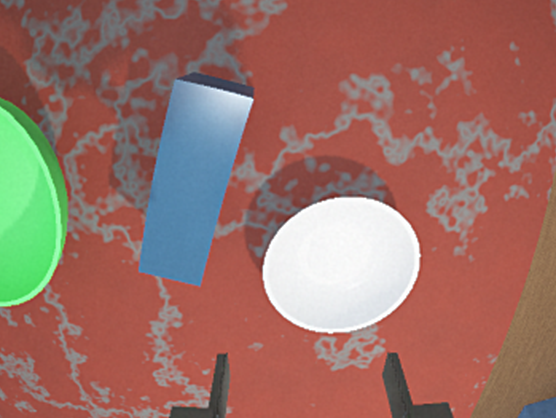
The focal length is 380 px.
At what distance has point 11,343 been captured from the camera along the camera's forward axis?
0.910ft

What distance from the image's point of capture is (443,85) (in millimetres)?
212

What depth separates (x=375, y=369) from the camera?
1.008 ft

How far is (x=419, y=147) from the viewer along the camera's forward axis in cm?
22.8

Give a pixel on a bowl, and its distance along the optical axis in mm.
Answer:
(341,265), 256 mm

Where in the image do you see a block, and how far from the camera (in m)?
[191, 174], 0.175 m

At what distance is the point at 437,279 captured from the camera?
27.0 centimetres

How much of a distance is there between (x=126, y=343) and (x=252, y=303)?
0.114 m

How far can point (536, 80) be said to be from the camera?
20.9 cm

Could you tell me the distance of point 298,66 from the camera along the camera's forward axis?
20.7 centimetres

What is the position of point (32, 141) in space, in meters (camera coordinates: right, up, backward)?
(-0.121, 0.039, -0.163)

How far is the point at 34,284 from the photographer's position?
0.204 m

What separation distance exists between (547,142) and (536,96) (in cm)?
3.6

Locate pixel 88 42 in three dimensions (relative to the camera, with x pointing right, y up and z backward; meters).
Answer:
(-0.108, 0.101, -0.192)

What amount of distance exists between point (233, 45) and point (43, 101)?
12.0 centimetres

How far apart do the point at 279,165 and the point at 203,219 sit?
0.067 metres
